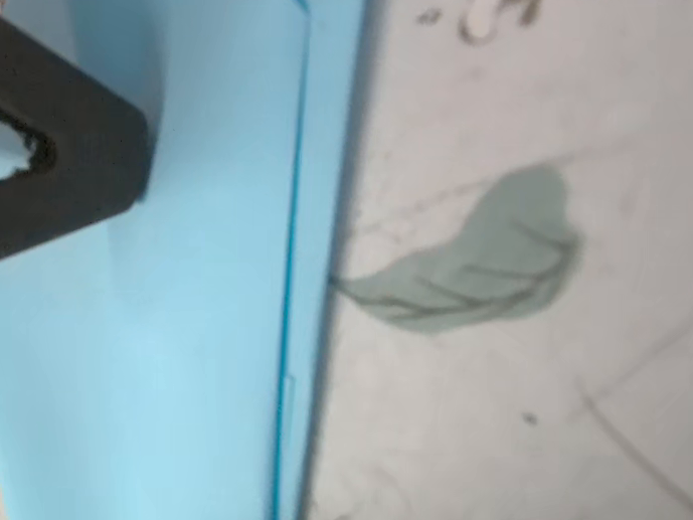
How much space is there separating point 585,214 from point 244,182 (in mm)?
42

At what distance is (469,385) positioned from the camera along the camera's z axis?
7.7 cm

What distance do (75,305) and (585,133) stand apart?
85 mm

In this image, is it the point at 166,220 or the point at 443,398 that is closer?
the point at 443,398

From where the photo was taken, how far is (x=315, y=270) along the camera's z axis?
87mm

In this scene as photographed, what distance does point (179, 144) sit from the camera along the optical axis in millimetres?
102

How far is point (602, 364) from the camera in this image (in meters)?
0.071

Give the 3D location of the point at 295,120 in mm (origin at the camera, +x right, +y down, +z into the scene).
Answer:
(-7, -17, 90)

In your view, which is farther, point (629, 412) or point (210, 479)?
point (210, 479)

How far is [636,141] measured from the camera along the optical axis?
0.071 meters

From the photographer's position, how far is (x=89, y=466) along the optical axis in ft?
0.365

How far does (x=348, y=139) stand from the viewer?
0.088 m

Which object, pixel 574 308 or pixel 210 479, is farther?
pixel 210 479

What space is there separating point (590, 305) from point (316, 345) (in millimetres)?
31

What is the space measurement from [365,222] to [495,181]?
16 millimetres

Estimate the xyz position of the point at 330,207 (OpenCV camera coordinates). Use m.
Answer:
(-0.003, -0.006, 0.087)

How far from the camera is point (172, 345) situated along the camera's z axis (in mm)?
100

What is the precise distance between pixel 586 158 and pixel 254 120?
4.2 centimetres

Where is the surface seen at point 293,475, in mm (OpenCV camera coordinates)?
(-7, 26, 87)

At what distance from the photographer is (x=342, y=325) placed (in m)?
0.086
